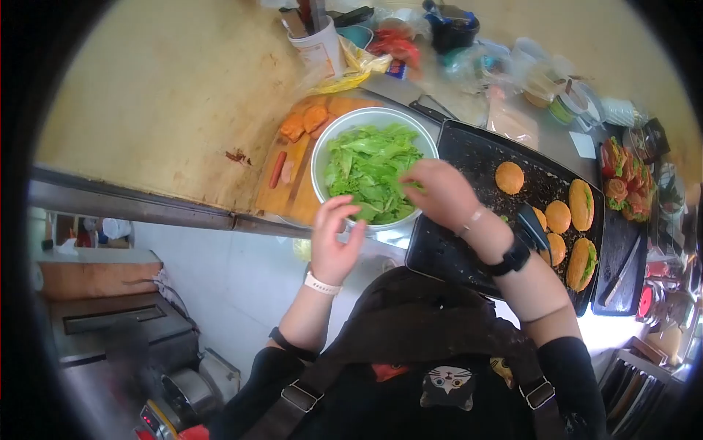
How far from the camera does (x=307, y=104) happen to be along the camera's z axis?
574 millimetres

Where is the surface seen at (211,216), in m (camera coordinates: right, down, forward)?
(-0.381, -0.034, 0.434)

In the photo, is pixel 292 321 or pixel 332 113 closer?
pixel 292 321

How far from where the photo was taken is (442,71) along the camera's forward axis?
21.07 inches

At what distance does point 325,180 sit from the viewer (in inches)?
17.85

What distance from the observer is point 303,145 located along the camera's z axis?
576 mm

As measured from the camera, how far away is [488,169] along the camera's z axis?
0.512 m

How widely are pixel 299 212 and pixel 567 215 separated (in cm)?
72.2

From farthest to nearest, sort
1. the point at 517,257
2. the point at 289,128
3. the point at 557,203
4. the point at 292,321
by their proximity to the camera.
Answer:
1. the point at 289,128
2. the point at 557,203
3. the point at 292,321
4. the point at 517,257

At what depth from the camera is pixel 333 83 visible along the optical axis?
55.7cm

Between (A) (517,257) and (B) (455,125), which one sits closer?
(A) (517,257)

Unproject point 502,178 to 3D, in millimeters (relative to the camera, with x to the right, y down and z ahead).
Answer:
(316, -126, 472)

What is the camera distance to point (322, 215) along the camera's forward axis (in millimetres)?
324

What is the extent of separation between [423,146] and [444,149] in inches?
5.08

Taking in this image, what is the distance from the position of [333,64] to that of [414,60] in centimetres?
24.2

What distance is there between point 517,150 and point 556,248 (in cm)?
28.8

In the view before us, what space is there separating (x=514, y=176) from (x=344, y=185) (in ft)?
1.336

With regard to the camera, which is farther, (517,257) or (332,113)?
(332,113)

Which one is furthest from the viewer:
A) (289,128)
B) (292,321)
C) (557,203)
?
(289,128)

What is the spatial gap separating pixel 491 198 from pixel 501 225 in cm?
28.0

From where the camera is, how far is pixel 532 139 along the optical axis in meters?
0.495

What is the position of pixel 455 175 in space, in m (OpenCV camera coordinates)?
(0.115, -0.076, 0.288)

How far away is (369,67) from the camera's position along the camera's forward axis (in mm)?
558
